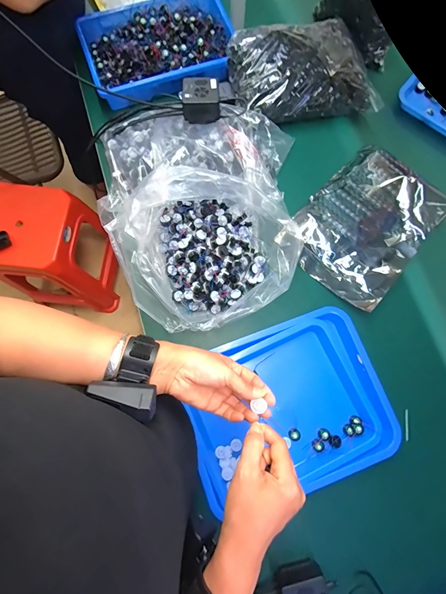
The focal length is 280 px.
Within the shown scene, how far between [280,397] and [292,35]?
31.84 inches

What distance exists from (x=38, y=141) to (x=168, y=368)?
1.249m

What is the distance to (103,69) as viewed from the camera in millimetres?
728

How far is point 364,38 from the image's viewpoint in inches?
28.11

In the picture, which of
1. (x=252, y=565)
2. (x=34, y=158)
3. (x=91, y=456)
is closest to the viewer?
(x=91, y=456)

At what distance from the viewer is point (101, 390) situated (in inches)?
11.41

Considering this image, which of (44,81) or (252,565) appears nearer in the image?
(252,565)

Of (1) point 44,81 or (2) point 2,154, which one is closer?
(1) point 44,81

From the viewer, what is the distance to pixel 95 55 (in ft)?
2.453

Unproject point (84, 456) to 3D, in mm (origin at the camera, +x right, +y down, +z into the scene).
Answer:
(-104, 120, 213)

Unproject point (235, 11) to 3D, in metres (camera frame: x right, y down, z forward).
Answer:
(0.033, -0.734, 0.726)

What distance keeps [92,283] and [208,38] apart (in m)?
0.887

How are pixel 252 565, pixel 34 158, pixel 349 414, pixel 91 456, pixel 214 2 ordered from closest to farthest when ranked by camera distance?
pixel 91 456 → pixel 252 565 → pixel 349 414 → pixel 214 2 → pixel 34 158

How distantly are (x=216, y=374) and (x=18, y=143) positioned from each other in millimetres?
1339

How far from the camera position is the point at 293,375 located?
1.945 ft

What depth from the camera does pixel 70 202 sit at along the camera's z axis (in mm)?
959

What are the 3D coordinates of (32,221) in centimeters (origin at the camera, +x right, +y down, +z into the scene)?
(-63.6, -25.4, 94.7)

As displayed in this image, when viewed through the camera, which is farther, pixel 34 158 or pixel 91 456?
pixel 34 158

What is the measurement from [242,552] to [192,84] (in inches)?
29.87

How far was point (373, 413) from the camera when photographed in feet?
1.796

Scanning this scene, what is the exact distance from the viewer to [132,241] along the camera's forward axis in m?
0.577

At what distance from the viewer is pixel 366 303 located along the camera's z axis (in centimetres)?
58.4

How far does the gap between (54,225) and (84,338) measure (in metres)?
0.806
